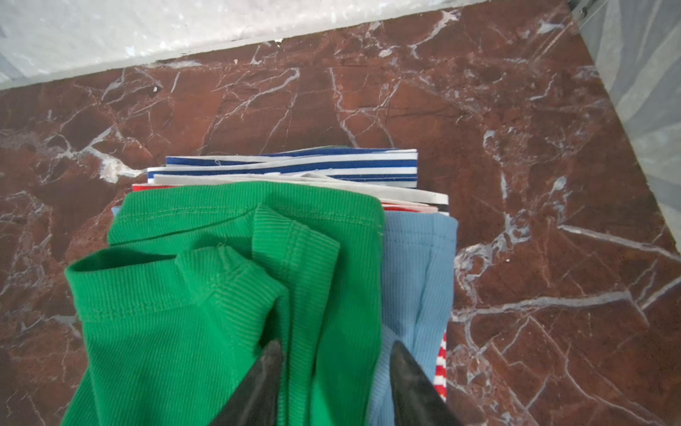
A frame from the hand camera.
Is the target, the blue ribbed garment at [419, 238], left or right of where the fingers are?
right
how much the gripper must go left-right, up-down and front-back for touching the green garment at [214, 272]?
left: 5.5 cm; up: 1.6 cm; forward: 2.4 cm
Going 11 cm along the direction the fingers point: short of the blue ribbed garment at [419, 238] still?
nope
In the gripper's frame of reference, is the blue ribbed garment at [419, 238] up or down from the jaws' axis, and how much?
up: 1.7 cm
